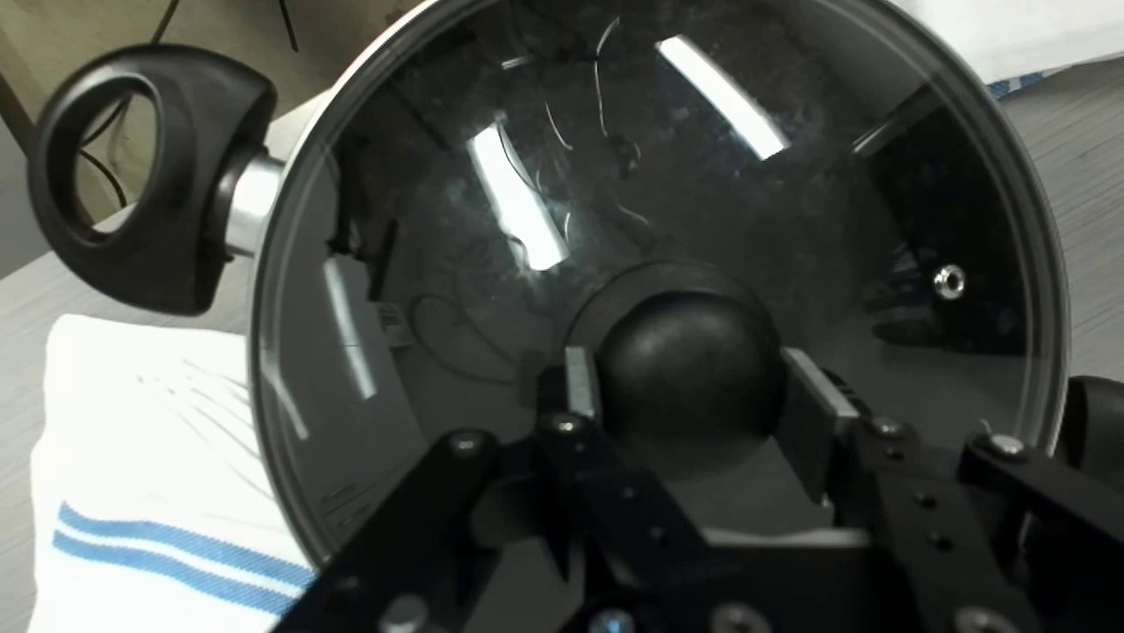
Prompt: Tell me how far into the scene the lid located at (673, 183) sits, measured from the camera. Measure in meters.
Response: around 0.186 m

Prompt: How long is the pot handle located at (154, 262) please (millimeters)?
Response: around 77 mm

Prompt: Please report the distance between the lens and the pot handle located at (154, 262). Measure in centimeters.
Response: around 19.7 cm

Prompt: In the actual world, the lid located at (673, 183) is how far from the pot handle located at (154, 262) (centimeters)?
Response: around 15.9 cm

